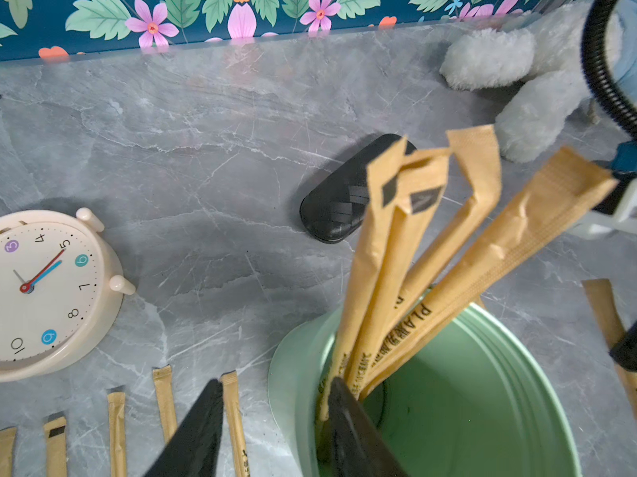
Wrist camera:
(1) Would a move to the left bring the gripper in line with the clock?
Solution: yes
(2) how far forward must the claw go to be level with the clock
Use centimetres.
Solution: 10.9
